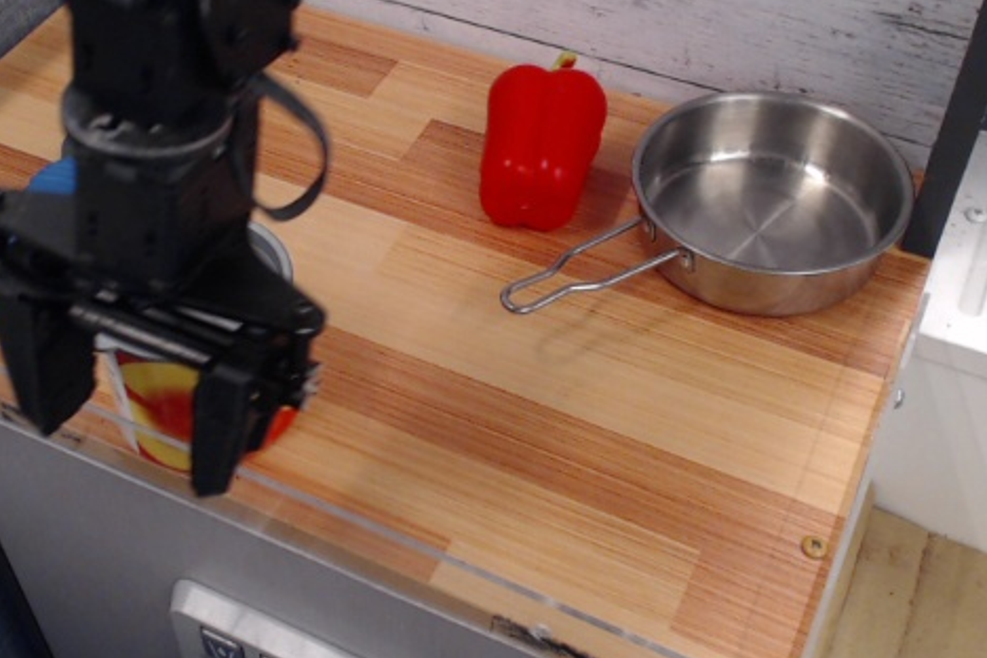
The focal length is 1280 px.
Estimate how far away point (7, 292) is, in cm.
34.1
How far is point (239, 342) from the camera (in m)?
0.329
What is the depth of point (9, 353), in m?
0.353
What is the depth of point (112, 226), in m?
0.317
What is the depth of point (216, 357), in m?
0.333
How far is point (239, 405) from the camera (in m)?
0.328
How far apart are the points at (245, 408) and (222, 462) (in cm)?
2.2
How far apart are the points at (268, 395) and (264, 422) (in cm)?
2.9
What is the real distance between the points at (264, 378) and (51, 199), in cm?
7.8
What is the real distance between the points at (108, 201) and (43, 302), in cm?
4.8
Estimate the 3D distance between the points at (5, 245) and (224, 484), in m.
0.089
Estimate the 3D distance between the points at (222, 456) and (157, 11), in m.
0.123
